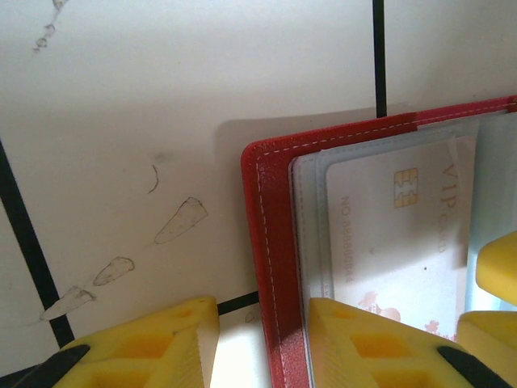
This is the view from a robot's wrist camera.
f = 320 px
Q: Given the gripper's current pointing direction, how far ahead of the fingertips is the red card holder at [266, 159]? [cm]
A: 0.7 cm
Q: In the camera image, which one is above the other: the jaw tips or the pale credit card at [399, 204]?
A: the pale credit card at [399, 204]
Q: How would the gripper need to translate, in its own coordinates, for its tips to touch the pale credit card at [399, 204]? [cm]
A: right by 4.2 cm, then up by 2.7 cm, then forward by 1.7 cm
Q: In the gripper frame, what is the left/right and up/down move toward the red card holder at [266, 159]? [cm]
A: right by 0.1 cm, then up by 4.5 cm
